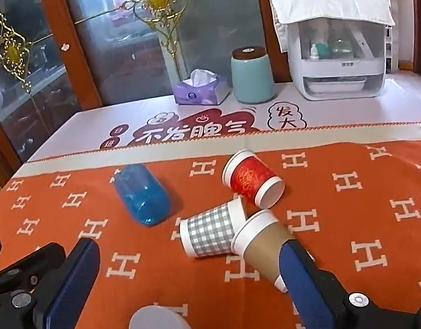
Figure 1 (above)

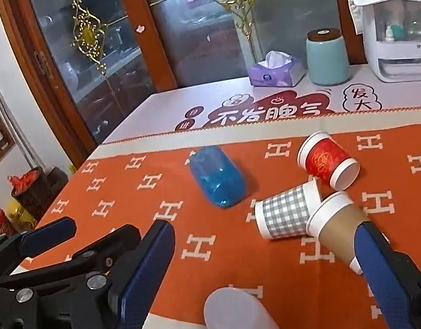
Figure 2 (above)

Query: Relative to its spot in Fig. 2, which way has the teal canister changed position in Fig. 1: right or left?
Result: left
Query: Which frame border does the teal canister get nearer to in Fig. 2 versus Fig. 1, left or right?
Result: right
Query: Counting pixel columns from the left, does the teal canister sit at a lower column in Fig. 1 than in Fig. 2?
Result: yes
